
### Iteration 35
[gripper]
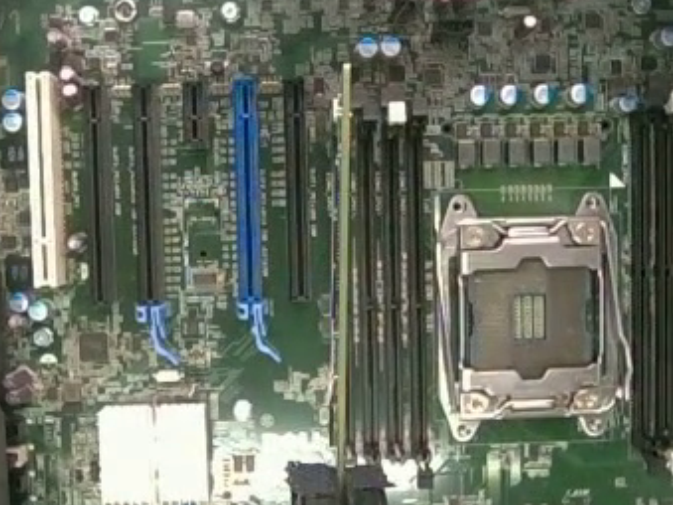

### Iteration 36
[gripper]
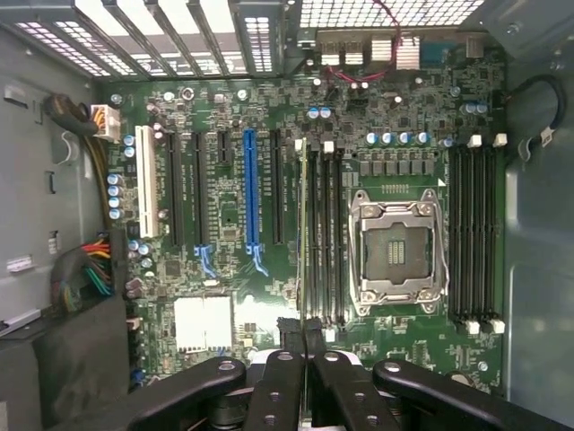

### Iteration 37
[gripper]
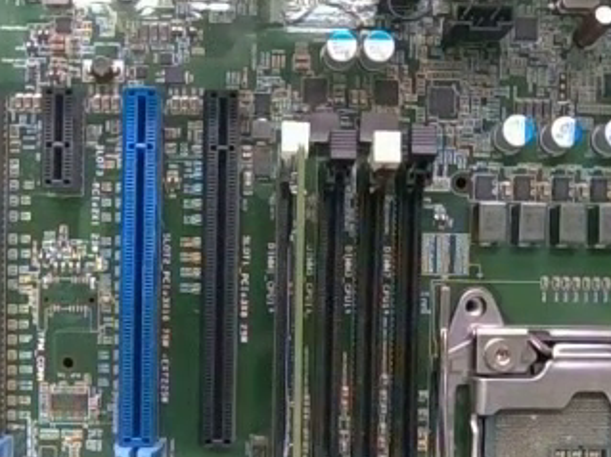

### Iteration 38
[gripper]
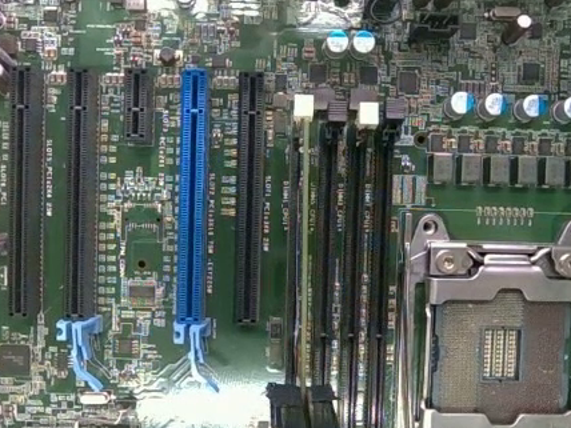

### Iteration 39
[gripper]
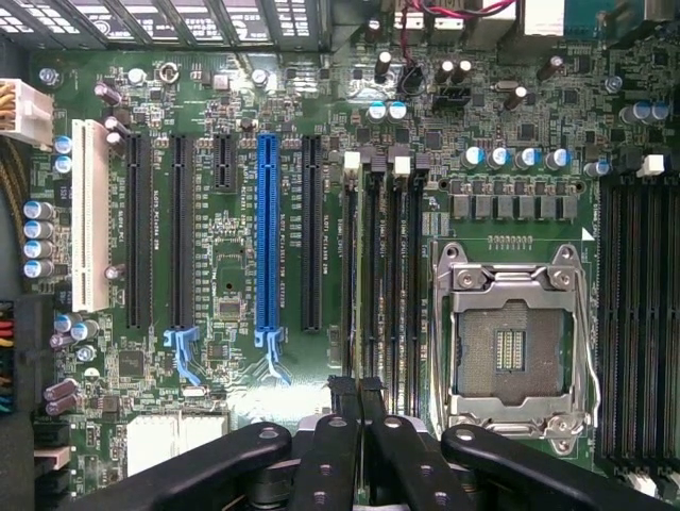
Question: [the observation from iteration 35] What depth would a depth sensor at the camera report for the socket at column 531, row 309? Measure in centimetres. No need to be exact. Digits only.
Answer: 33

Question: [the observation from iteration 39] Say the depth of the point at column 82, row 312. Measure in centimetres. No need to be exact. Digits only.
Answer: 20

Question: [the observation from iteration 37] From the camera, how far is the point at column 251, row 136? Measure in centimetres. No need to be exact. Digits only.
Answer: 20

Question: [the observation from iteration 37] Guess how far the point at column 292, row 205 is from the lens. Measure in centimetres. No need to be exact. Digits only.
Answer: 20

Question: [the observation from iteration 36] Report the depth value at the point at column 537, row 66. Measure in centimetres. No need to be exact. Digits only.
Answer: 25

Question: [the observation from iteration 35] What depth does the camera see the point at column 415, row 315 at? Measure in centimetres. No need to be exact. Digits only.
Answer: 33

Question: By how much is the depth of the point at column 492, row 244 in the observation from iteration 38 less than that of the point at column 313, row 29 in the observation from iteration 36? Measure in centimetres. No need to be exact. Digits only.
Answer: 5

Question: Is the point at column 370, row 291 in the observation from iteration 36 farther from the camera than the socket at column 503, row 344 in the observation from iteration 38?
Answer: yes

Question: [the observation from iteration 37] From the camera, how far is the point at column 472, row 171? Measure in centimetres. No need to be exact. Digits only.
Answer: 20

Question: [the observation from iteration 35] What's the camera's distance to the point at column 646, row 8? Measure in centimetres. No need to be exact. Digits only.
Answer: 33

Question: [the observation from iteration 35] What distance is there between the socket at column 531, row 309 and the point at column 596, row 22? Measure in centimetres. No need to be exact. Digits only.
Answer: 12

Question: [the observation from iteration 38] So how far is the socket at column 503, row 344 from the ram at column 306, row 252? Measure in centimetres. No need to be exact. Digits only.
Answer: 8

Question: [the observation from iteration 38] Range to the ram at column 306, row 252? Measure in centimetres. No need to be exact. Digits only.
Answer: 19

